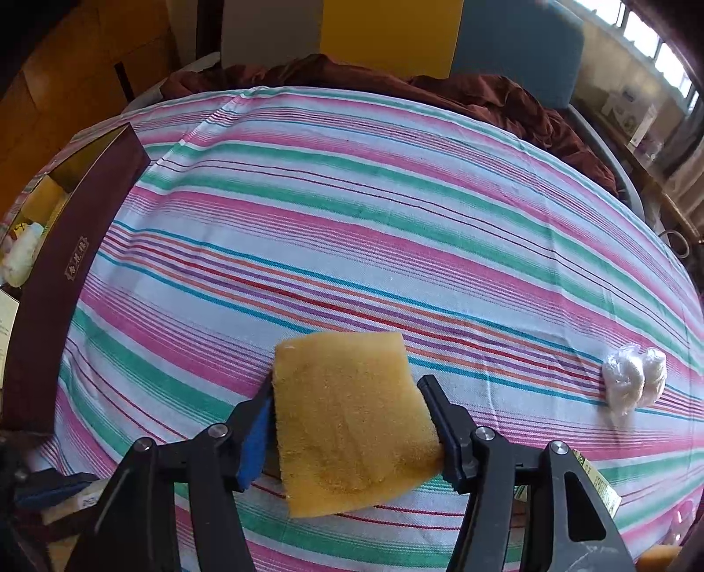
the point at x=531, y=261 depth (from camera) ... 6.2 in
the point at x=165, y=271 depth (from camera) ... 5.4 in
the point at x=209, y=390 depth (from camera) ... 4.4 in
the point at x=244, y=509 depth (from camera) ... 3.6 in
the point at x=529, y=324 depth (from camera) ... 5.4 in
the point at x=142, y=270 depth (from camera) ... 5.4 in
